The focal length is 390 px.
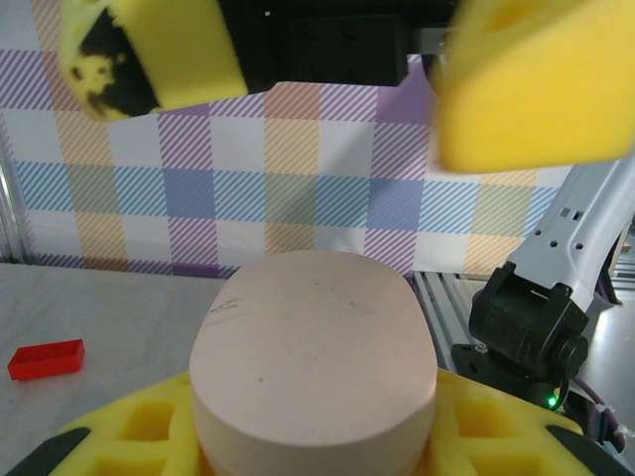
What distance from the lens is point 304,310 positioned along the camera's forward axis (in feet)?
0.23

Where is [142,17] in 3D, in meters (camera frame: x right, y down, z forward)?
(-0.044, -0.057, 0.099)

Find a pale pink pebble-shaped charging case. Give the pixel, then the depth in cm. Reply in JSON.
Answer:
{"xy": [312, 366], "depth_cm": 5.8}

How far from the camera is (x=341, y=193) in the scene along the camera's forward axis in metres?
0.65

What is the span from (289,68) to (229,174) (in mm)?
525

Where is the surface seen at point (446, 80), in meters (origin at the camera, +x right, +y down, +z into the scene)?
(0.017, -0.020, 0.048)

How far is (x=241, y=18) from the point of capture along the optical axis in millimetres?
130

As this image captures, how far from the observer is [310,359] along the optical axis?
59 millimetres

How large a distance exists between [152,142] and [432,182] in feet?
1.53

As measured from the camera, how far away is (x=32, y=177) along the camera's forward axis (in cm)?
68.2

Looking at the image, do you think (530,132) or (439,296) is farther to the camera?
(439,296)

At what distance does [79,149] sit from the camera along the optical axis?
0.66 metres

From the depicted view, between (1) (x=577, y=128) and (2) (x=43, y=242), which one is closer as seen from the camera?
(1) (x=577, y=128)

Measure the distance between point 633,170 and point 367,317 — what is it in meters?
0.35

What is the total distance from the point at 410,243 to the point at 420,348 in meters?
0.63

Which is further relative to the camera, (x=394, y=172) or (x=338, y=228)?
(x=338, y=228)

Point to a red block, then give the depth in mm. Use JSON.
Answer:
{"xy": [45, 359], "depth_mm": 411}

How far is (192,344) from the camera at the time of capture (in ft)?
1.58

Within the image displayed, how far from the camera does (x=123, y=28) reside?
9.6 cm
